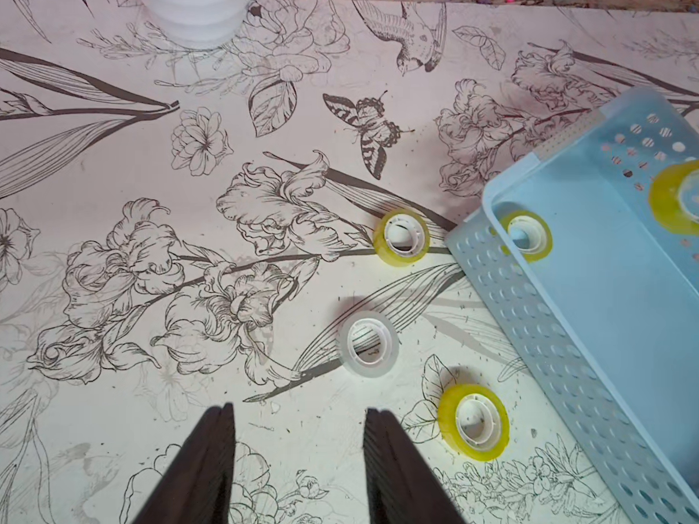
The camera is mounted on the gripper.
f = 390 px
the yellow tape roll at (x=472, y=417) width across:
5.2 centimeters
